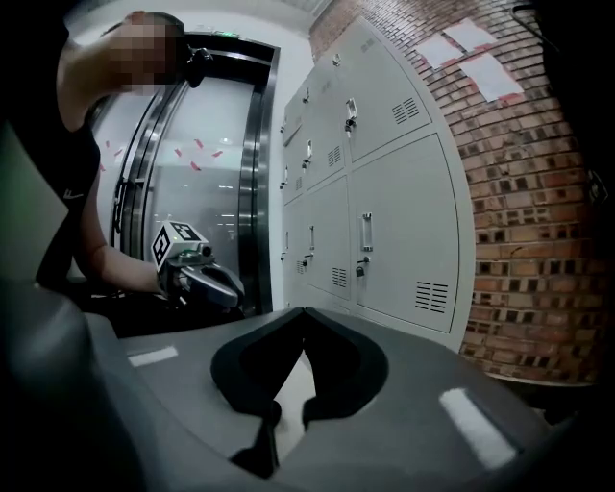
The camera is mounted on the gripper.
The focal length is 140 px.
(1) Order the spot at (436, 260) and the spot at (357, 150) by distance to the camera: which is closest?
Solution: spot at (436, 260)
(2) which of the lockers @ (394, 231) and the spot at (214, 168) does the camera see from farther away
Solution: spot at (214, 168)
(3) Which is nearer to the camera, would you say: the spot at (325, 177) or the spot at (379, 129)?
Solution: spot at (379, 129)
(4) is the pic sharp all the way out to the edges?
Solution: No, the outer edges are dark and blurry.
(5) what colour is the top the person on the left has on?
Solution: Black
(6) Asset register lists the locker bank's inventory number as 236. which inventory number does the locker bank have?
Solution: 236
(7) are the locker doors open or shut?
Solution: The locker doors are shut.
